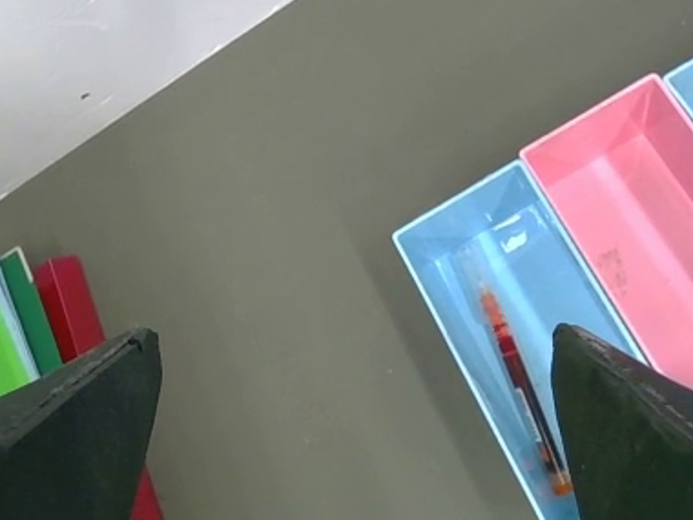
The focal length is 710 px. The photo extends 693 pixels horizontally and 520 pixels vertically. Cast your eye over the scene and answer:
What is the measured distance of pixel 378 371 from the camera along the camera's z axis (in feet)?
1.38

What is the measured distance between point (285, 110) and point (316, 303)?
13.5 centimetres

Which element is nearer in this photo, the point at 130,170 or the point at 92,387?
the point at 92,387

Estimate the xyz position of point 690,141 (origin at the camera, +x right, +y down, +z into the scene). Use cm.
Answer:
(16.3, -5.6, 33.4)

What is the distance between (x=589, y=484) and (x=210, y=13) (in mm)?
427

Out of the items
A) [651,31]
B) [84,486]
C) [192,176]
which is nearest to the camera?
[84,486]

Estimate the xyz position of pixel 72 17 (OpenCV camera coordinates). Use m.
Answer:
(-0.165, -0.146, 0.424)

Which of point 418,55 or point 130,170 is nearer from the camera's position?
point 418,55

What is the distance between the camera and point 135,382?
5.31 inches

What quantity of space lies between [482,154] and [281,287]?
14.9 centimetres

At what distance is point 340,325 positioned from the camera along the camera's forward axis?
0.43 m

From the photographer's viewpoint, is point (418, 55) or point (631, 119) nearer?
point (631, 119)

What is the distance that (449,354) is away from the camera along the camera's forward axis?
0.41m

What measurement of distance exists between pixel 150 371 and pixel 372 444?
28.6 cm

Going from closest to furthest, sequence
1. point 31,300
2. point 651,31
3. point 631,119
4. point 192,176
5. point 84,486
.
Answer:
1. point 84,486
2. point 631,119
3. point 651,31
4. point 31,300
5. point 192,176

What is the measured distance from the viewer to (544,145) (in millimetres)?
349

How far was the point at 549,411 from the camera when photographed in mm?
381

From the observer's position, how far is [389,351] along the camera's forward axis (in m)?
0.42

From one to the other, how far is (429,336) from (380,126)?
13.8 centimetres

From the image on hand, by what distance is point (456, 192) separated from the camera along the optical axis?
0.43 meters

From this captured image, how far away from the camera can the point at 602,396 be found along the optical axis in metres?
0.12

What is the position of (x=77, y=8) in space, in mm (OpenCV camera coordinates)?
(-160, -150, 421)

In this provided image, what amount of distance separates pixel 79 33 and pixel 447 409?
0.32m
